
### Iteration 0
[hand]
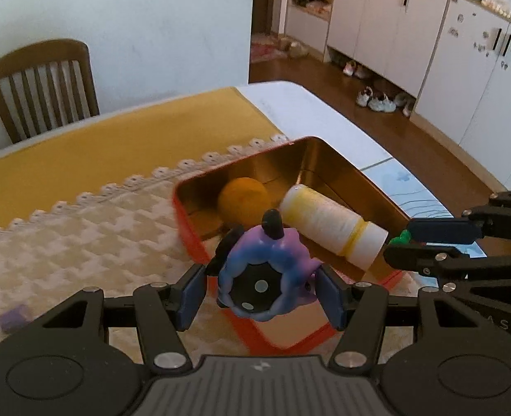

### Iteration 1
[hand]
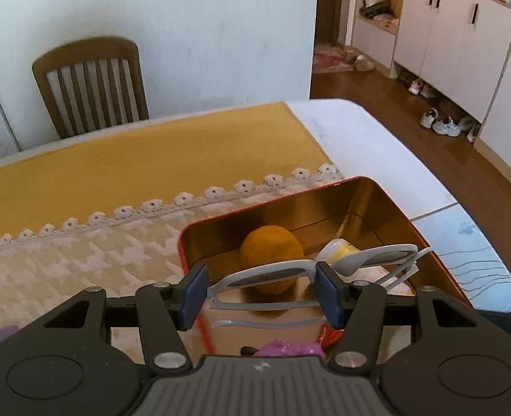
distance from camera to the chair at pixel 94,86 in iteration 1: 92.5 cm

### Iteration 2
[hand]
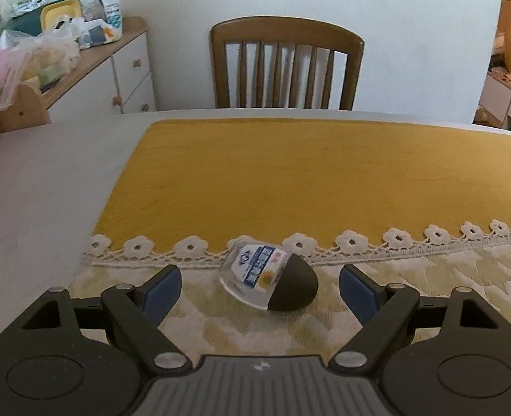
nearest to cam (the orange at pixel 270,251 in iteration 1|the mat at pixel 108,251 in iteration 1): the orange
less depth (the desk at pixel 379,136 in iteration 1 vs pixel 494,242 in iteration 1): the desk at pixel 379,136 in iteration 1
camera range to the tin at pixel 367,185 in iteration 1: 26.9 cm
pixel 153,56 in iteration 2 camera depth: 85.1 cm
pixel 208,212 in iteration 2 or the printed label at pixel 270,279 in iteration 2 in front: the printed label at pixel 270,279 in iteration 2
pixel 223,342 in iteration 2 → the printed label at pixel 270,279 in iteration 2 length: 4.2 cm
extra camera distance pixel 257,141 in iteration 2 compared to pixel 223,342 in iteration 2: 13.8 cm
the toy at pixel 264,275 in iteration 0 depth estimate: 13.6 cm
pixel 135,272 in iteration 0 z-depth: 28.5 cm
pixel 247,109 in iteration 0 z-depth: 48.3 cm
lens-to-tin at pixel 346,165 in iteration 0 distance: 31.8 cm
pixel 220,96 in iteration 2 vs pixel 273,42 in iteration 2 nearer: pixel 273,42 in iteration 2
